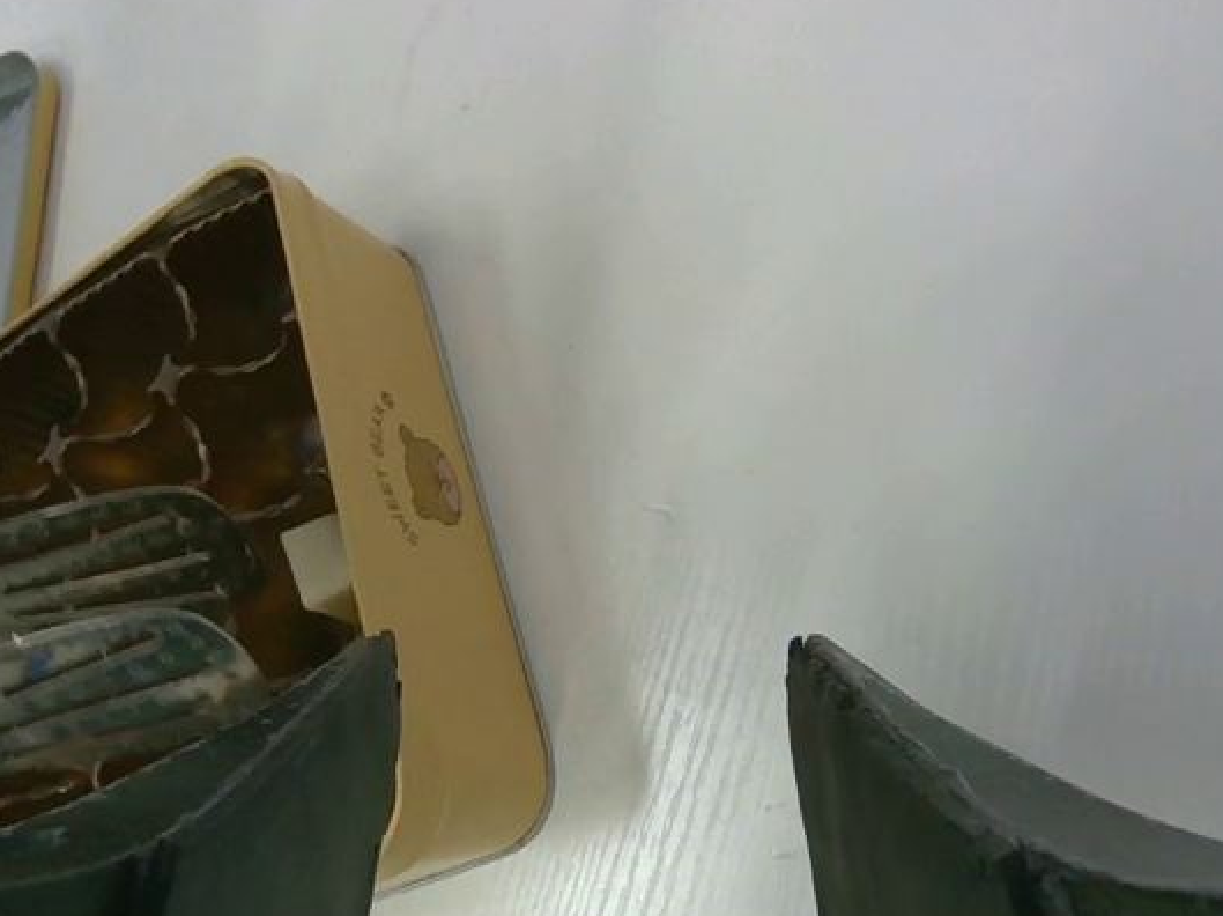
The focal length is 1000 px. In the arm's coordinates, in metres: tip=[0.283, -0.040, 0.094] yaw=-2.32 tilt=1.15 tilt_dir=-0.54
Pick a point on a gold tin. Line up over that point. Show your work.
Gold tin: pixel (220, 366)
Going straight down, the gripper lands at: (758, 688)
Offset right in the picture ≈ -0.126 m
Offset up in the picture ≈ 0.083 m
Picture right, in the arm's axes = (cos(yaw), sin(yaw)) = (cos(-2.32), sin(-2.32)) = (-0.681, -0.732)
Picture up, in the arm's axes = (-sin(yaw), cos(yaw)) = (0.732, -0.681)
Move = offset right · picture right + offset up · picture up = -0.126 · (-0.681, -0.732) + 0.083 · (0.732, -0.681) = (0.147, 0.036) m
Goal = tip + move = (0.283, -0.040) + (0.147, 0.036) = (0.430, -0.004) m
Distance to move = √(0.147² + 0.036²) = 0.151 m
Lined up already (within 0.02 m)? 0.151 ≥ 0.02, so no
